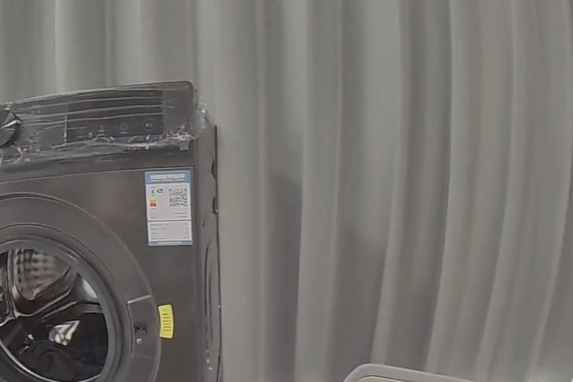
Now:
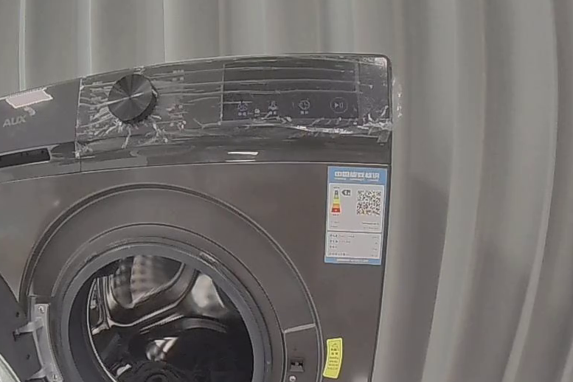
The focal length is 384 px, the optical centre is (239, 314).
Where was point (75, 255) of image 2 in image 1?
out of view
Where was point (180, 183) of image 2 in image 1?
[40, 192]
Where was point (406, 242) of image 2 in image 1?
[271, 231]
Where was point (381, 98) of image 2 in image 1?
[181, 116]
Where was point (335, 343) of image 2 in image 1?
[165, 309]
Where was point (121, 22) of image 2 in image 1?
[20, 47]
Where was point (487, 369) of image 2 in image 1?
[359, 339]
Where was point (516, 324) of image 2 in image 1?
[379, 297]
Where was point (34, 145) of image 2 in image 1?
out of view
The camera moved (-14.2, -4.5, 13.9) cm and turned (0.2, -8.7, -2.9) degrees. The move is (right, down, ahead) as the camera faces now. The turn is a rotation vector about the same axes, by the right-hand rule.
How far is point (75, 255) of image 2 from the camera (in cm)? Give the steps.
Same point in image 1: out of view, so can't triangulate
Depth: about 50.0 cm
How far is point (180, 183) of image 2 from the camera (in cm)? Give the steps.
Same point in image 1: (40, 192)
Lens distortion: too large to triangulate
Depth: about 43.5 cm
